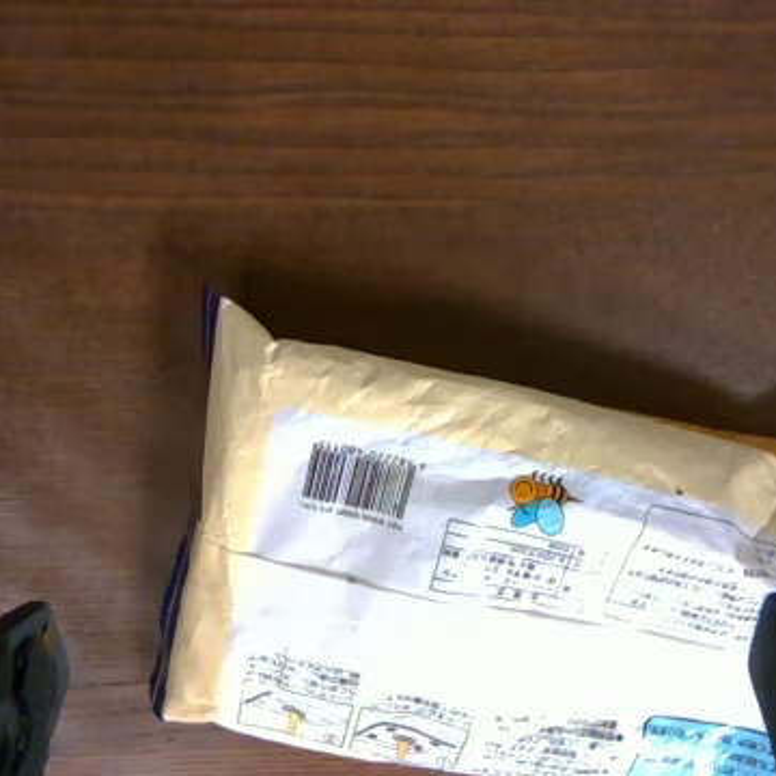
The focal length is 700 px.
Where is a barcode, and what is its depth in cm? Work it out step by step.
Location: (356, 477)
Edges: (309, 468), (408, 489)
Apparent span = sqrt((408 - 309)**2 + (489 - 468)**2) = 101 px
Actual span ~ 2.4 cm
Depth = focal length * actual span / apparent span = 700 * 2.4 / 101 = 16.6 cm
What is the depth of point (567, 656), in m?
0.184
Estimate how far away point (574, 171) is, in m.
0.179
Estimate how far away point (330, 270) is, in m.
0.184
